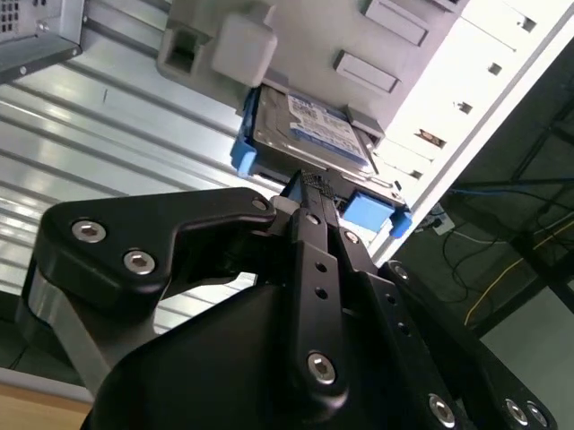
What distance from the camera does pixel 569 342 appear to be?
142.4cm

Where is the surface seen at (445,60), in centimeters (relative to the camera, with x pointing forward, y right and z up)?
(31.8, 14.4, 13.8)

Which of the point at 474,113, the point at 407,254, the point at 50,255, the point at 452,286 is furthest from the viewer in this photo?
the point at 452,286

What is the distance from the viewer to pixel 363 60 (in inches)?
12.06

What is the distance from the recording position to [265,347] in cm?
7.2

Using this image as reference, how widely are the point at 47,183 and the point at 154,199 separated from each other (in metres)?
0.371

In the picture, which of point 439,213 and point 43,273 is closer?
point 43,273

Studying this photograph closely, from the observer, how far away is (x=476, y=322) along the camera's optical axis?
5.760 feet

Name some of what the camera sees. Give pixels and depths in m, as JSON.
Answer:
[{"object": "disk", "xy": [309, 130], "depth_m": 0.242}]

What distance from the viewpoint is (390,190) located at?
0.223m

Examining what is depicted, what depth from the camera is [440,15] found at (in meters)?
0.288

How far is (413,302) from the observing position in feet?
0.344

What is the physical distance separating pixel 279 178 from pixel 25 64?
0.633 feet

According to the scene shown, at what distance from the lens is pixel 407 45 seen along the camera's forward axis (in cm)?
30.2

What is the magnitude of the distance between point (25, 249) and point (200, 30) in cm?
34.6

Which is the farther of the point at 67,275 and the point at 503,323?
the point at 503,323

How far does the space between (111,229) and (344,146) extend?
19.6 centimetres

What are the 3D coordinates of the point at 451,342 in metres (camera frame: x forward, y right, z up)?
(0.095, 0.045, -0.035)
